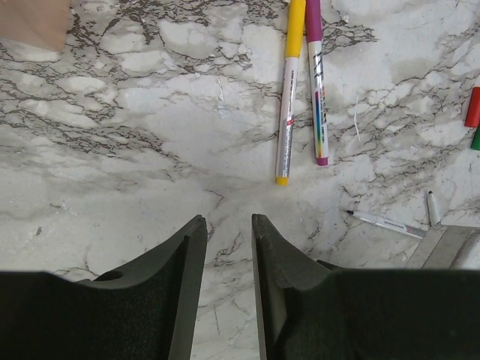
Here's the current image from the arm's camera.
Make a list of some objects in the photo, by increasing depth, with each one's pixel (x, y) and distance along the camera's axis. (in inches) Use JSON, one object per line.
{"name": "beige box", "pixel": [38, 23], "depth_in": 6.6}
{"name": "purple marker", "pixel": [313, 19], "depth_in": 8.7}
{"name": "yellow marker", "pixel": [291, 88], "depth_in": 8.9}
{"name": "white marker", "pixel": [382, 222], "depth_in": 12.0}
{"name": "white marker", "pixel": [433, 208], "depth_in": 12.9}

